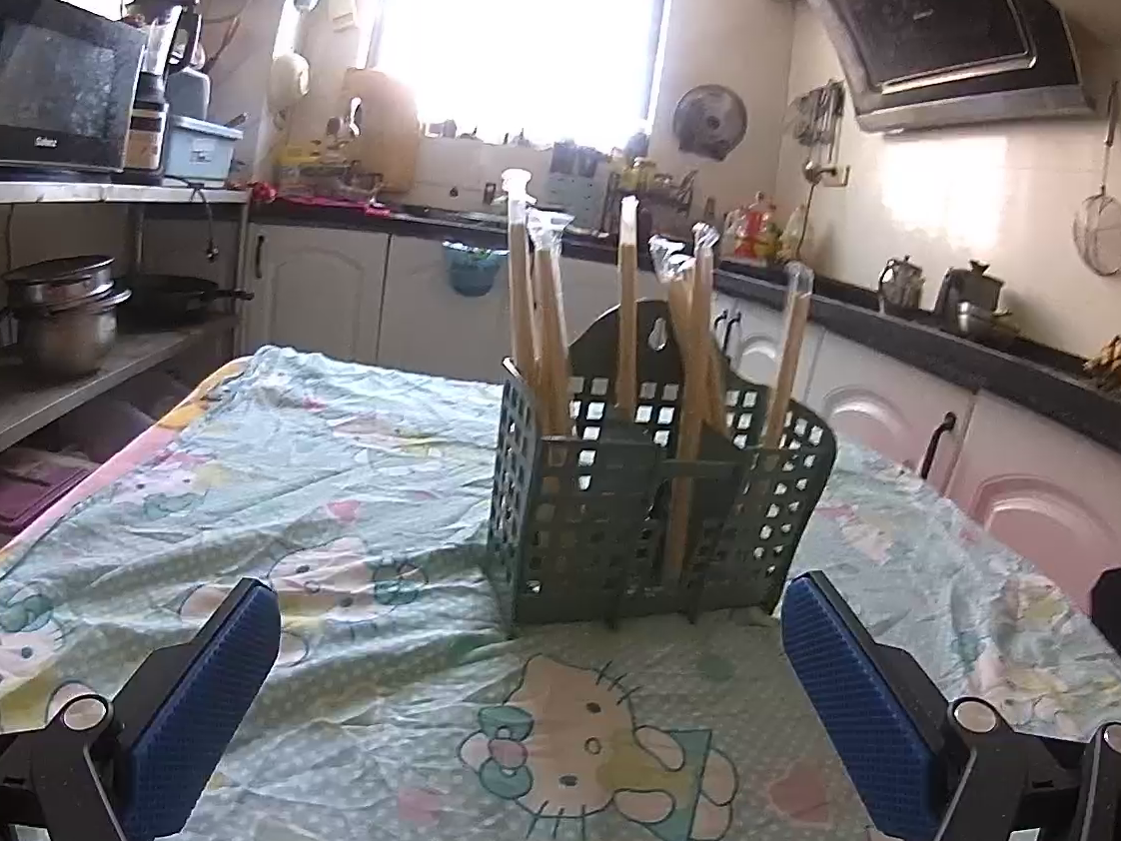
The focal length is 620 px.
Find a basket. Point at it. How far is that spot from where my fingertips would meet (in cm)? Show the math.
Where the fingertips would meet: pixel (520, 581), depth ≈ 13.1 cm
Basket: pixel (574, 548), depth ≈ 29.3 cm
Forward = object depth − fingertip depth = 29.3 − 13.1 = 16.2 cm
Right of the fingertips ≈ 2.6 cm
Down from the fingertips ≈ 2.7 cm
Straight-line distance = √(forward² + right² + down²) = √(16.2² + 2.6² + 2.7²) = 16.6 cm
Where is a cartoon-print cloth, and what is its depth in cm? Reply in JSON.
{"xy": [459, 836], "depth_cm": 17.6}
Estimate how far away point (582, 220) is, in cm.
218.5
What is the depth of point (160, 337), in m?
1.263
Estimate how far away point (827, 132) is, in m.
1.818
